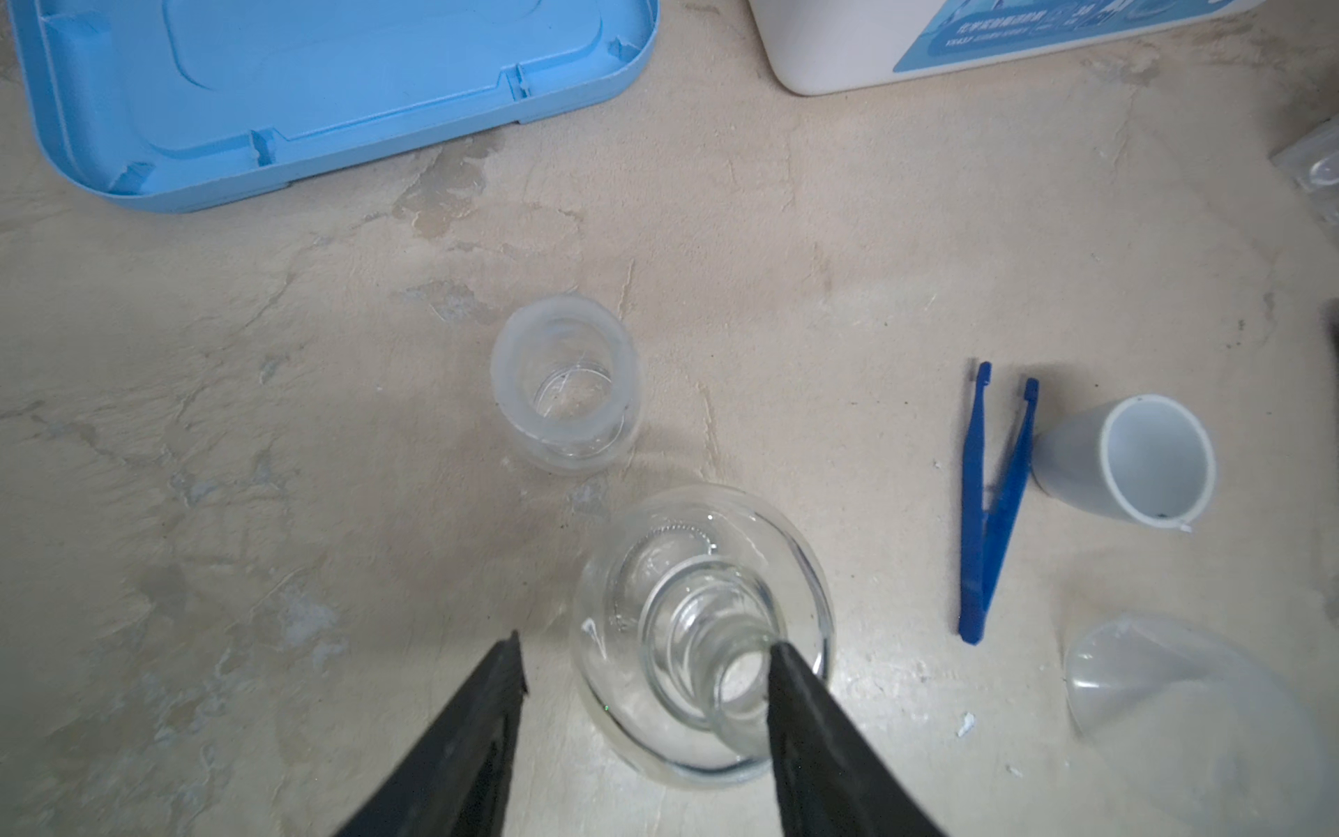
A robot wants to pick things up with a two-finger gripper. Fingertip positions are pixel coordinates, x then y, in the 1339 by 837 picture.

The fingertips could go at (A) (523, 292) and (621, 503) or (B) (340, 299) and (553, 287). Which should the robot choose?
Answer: A

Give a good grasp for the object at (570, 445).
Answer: [[481, 429], [662, 363]]

